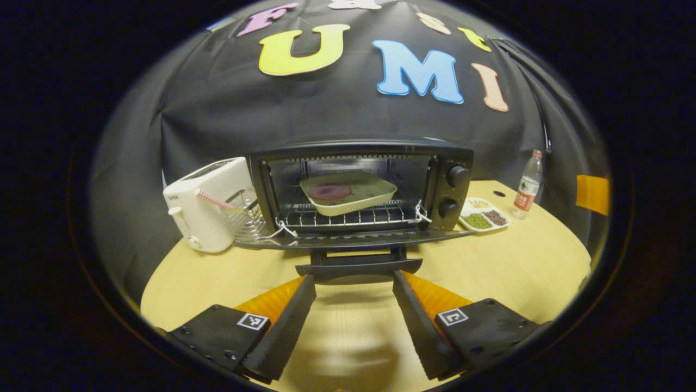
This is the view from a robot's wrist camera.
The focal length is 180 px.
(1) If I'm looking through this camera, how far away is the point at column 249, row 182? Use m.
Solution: ~0.42 meters
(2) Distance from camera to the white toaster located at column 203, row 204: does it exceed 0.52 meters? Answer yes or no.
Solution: No
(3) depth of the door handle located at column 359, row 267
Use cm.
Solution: ~15 centimeters
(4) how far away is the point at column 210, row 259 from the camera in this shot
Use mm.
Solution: ~268 millimeters
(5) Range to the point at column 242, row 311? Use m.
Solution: ~0.07 meters
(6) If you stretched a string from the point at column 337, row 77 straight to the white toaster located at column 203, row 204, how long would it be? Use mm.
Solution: ~552 millimeters
